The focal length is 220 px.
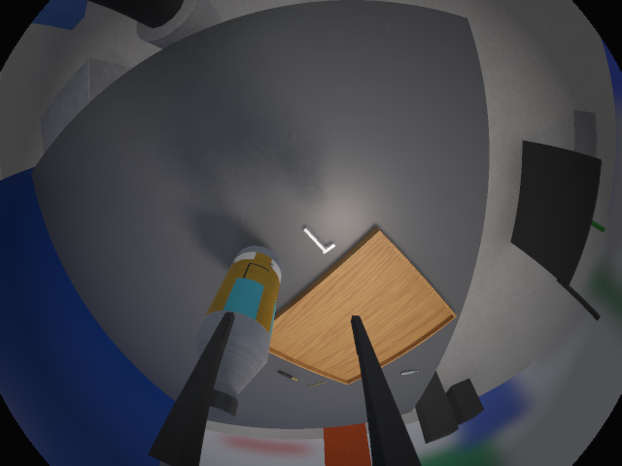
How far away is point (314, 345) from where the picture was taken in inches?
12.99

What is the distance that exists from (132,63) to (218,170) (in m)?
1.28

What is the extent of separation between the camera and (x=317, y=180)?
0.731 feet

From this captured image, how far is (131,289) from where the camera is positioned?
0.29m

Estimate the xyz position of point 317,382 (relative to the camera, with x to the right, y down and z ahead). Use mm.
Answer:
(14, 328, 398)

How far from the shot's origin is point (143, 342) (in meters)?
0.36

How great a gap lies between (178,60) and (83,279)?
0.49 metres

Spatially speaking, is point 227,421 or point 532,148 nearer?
point 227,421

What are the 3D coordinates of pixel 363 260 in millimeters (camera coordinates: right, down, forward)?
(65, 34, 261)

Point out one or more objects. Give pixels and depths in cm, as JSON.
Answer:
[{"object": "plug", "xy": [287, 375], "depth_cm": 37.2}, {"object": "tray", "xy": [368, 295], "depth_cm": 28.5}, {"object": "bottle", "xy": [250, 326], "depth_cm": 15.0}, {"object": "hex key", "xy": [318, 241], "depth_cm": 24.7}]

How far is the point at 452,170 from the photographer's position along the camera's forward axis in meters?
0.22

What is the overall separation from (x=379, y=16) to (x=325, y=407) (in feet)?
2.60

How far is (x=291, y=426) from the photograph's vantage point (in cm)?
56.9

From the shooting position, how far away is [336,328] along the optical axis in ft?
1.02

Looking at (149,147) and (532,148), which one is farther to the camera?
(532,148)

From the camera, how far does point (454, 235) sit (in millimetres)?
252

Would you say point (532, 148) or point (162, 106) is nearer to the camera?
point (162, 106)

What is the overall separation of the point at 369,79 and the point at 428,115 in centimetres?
7.5
